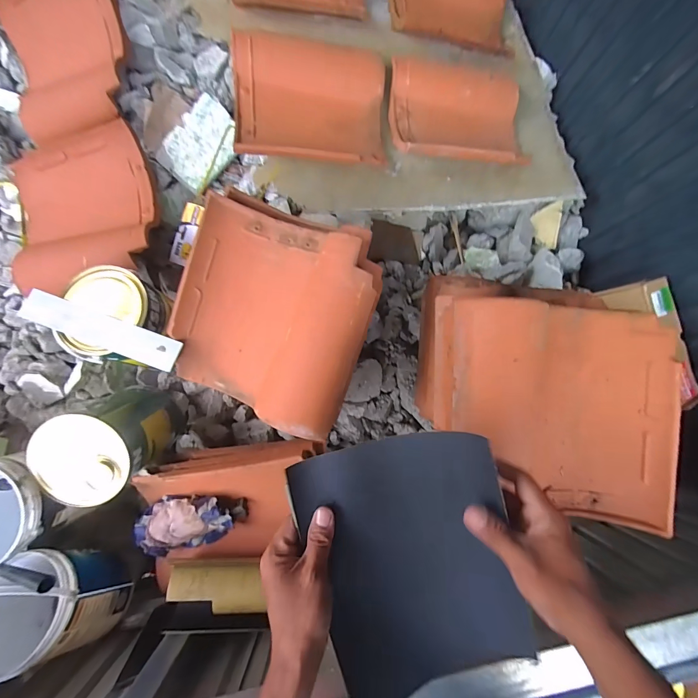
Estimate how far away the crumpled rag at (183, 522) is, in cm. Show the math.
Edge pixels: (134, 536), (228, 511)
Real size ≈ 18.6 cm
Apparent size = √((228 − 134)² + (536 − 511)²) = 97 px
Focal length ≈ 340 px
Distance from the camera = focal length × real size / apparent size = 340 × 18.6 / 97 = 65.2 cm
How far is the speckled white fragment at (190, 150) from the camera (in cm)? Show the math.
Edge pixels: (229, 114), (173, 175)
Real size ≈ 19.6 cm
Apparent size = √((229 − 173)² + (175 − 114)²) = 83 px
Distance from the camera = focal length × real size / apparent size = 340 × 19.6 / 83 = 80.3 cm
